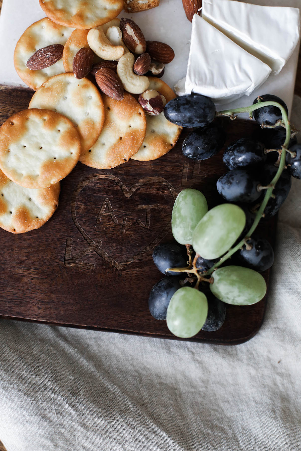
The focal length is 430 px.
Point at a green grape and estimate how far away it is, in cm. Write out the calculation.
Pixel: (187, 214)
Opposite edges: (179, 242), (195, 189)
Size in pixels = √((195 - 179)² + (242 - 189)²) = 55 px
Real size ≈ 3.5 cm
Distance from the camera = focal length · real size / size in pixels = 430 · 3.5 / 55 = 27.4 cm
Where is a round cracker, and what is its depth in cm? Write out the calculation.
Pixel: (159, 128)
Opposite edges: (154, 158), (165, 83)
Size in pixels = √((165 - 154)² + (158 - 83)²) = 76 px
Real size ≈ 5.3 cm
Distance from the camera = focal length · real size / size in pixels = 430 · 5.3 / 76 = 30.0 cm
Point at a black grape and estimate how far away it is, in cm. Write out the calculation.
Pixel: (190, 110)
Opposite edges: (163, 111), (215, 110)
Size in pixels = √((215 - 163)² + (111 - 110)²) = 52 px
Real size ≈ 3.2 cm
Distance from the camera = focal length · real size / size in pixels = 430 · 3.2 / 52 = 26.5 cm
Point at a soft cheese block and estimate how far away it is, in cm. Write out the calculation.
Pixel: (221, 65)
Opposite edges: (191, 39), (251, 91)
Size in pixels = √((251 - 191)² + (91 - 39)²) = 79 px
Real size ≈ 5.1 cm
Distance from the camera = focal length · real size / size in pixels = 430 · 5.1 / 79 = 27.8 cm
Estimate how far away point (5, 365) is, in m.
0.311
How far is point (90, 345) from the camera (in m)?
0.327
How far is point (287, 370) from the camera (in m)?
0.324
